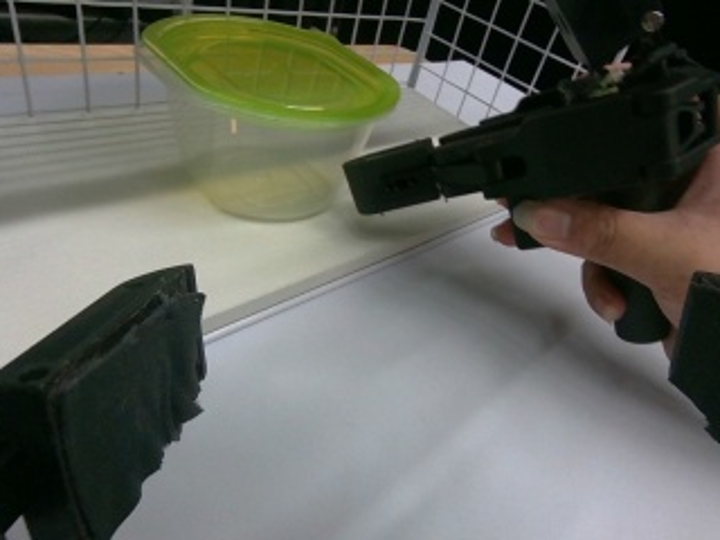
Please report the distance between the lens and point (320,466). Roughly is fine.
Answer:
approximately 16cm
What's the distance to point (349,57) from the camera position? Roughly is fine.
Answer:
approximately 25cm
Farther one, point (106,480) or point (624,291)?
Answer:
point (624,291)
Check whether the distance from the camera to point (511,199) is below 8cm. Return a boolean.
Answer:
false
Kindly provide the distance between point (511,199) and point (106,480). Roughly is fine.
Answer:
approximately 16cm
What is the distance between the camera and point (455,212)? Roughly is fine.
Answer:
approximately 28cm
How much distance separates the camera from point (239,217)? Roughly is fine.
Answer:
approximately 23cm
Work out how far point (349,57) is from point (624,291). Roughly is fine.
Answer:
approximately 17cm
